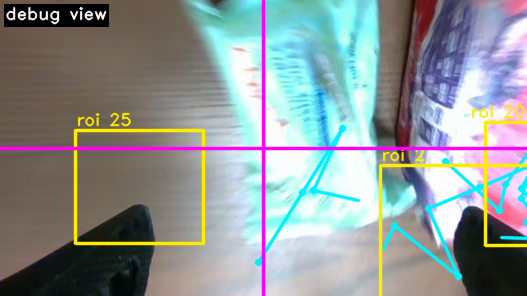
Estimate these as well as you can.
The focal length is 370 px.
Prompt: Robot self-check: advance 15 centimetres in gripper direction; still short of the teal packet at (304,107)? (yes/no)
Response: no

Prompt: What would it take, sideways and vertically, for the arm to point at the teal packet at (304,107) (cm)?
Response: right by 0.2 centimetres / up by 0.4 centimetres

